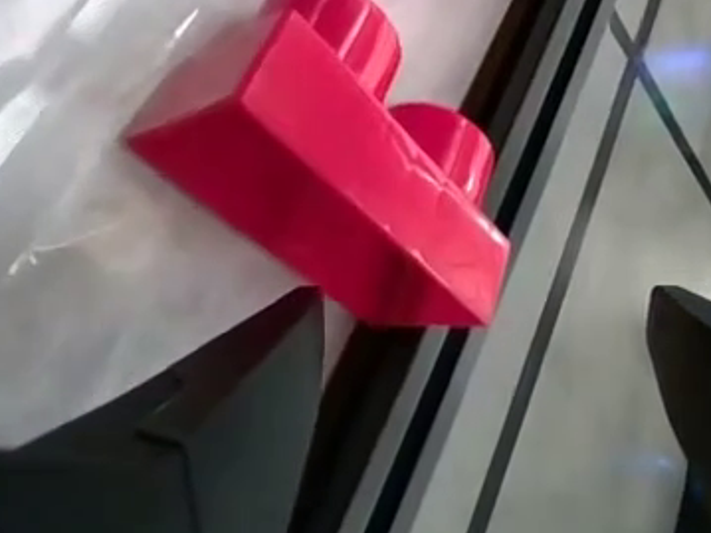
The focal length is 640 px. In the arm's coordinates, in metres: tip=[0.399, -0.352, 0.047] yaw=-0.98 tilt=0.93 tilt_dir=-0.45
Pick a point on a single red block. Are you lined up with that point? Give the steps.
Single red block: pixel (331, 155)
Spot straight below the gripper: (373, 309)
Offset right in the picture: about -0.023 m
Offset up in the picture: about 0.027 m
Picture right, in the arm's axes = (cos(yaw), sin(yaw)) = (cos(-0.98), sin(-0.98)) = (0.557, -0.830)
Picture up, in the arm's axes = (-sin(yaw), cos(yaw)) = (0.830, 0.557)
Move = offset right * picture right + offset up * picture up = -0.023 * (0.557, -0.830) + 0.027 * (0.830, 0.557) = (0.010, 0.034) m
New position = tip + move = (0.399, -0.352) + (0.010, 0.034) = (0.409, -0.318) m
Distance to move = sqrt(0.010^2 + 0.034^2) = 0.035 m
Lined up (within 0.02 m)? 0.035 >= 0.02, so no
